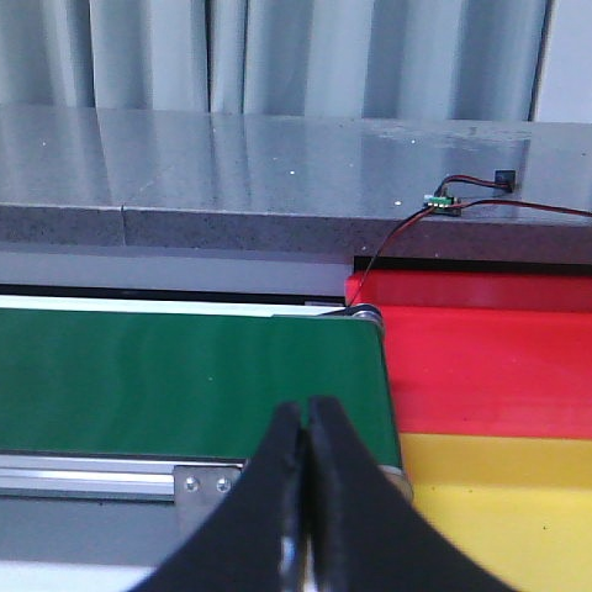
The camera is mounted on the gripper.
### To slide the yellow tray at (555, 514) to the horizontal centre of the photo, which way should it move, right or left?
left

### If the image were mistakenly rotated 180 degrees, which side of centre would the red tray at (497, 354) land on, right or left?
left

